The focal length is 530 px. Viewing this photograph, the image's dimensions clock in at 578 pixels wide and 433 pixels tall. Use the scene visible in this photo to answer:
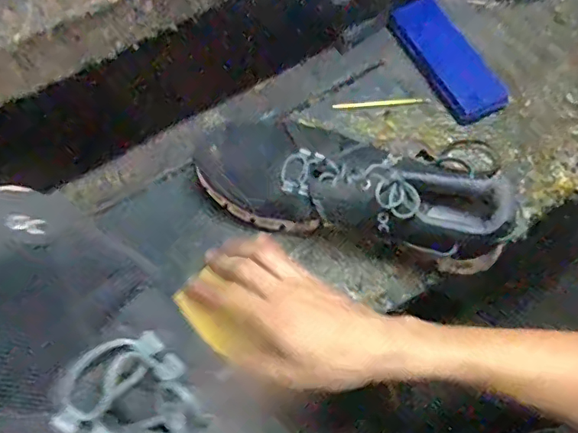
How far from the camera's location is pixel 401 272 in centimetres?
48.8

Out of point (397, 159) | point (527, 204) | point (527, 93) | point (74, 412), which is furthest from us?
point (527, 93)

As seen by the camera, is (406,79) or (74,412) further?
(406,79)

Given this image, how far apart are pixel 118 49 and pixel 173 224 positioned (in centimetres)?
17.8

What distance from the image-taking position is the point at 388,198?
0.422 metres

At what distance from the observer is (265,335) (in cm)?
40.2

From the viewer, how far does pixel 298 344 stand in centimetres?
38.5

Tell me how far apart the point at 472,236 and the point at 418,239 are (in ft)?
0.140

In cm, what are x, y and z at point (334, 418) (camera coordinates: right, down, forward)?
(4.5, 19.7, 49.5)

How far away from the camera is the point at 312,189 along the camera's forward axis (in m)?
0.457

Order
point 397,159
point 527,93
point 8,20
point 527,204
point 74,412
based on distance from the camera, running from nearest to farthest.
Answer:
point 74,412, point 8,20, point 397,159, point 527,204, point 527,93

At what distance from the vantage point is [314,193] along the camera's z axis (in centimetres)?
45.4

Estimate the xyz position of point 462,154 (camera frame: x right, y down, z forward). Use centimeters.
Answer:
(17.8, -6.1, 54.6)

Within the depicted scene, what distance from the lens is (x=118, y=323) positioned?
0.228 m

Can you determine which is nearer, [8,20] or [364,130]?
[8,20]

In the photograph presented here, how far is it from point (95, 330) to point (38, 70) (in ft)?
0.666

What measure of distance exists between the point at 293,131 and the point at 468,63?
213 mm

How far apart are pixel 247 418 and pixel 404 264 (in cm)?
28.9

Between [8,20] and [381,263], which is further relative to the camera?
[381,263]

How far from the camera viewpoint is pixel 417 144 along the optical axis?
537 millimetres

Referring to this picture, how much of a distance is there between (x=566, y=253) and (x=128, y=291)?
43.8 centimetres

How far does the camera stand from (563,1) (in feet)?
2.192

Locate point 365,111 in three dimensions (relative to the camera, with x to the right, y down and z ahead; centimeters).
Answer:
(8.2, -10.8, 57.1)
